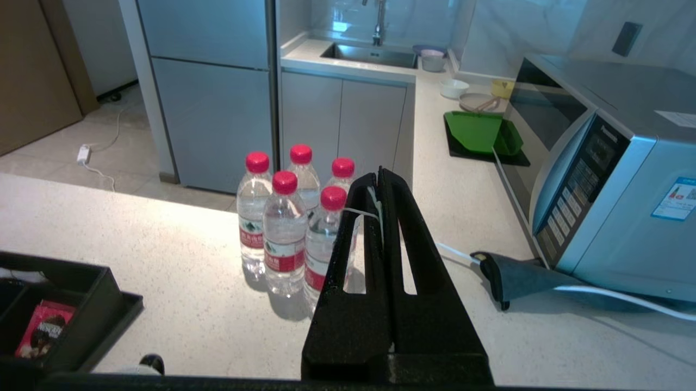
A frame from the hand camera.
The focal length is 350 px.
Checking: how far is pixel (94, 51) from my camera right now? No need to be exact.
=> 287 cm
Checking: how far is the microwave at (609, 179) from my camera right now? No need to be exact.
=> 46 cm
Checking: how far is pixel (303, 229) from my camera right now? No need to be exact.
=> 48 cm
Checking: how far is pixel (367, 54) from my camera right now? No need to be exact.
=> 177 cm
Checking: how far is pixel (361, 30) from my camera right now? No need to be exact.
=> 189 cm
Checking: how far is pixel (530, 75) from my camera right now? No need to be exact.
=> 77 cm
